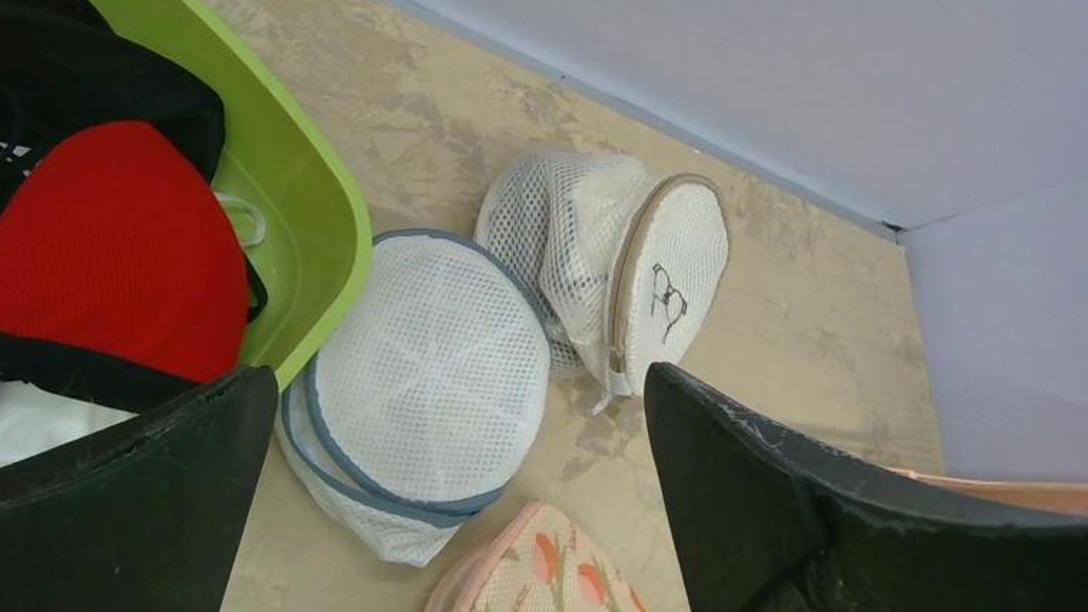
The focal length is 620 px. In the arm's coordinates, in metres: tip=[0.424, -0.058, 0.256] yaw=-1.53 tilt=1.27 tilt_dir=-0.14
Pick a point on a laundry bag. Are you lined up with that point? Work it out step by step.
Laundry bag: at (604, 232)
Spot straight below the gripper: (249, 454)
Gap right in the image ~ 0.170 m
Gap up in the image ~ 0.132 m
Image right, in the arm's axes = (cos(yaw), sin(yaw)) = (cos(-1.53), sin(-1.53)) = (0.041, -0.999)
Image up, in the arm's axes = (-sin(yaw), cos(yaw)) = (0.999, 0.041)
Move = gap right * image right + gap up * image up = 0.170 * (0.041, -0.999) + 0.132 * (0.999, 0.041) = (0.139, -0.164) m
New position = tip + move = (0.424, -0.058) + (0.139, -0.164) = (0.563, -0.222) m
Length of the move = sqrt(0.139**2 + (-0.164)**2) = 0.215 m
Lined up (within 0.02 m)? 0.215 >= 0.02, so no
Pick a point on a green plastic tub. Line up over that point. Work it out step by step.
Green plastic tub: at (284, 174)
Spot straight below the gripper: (249, 454)
Gap right in the image ~ -0.012 m (as if seen from straight overhead; perspective puts the point's pixel right of the landing spot)
Gap up in the image ~ 0.148 m
Image right, in the arm's axes = (cos(yaw), sin(yaw)) = (cos(-1.53), sin(-1.53)) = (0.041, -0.999)
Image up, in the arm's axes = (-sin(yaw), cos(yaw)) = (0.999, 0.041)
Move = gap right * image right + gap up * image up = -0.012 * (0.041, -0.999) + 0.148 * (0.999, 0.041) = (0.147, 0.018) m
New position = tip + move = (0.424, -0.058) + (0.147, 0.018) = (0.571, -0.040) m
Length of the move = sqrt(0.147**2 + 0.018**2) = 0.148 m
Lined up already (within 0.02 m)? 0.148 >= 0.02, so no
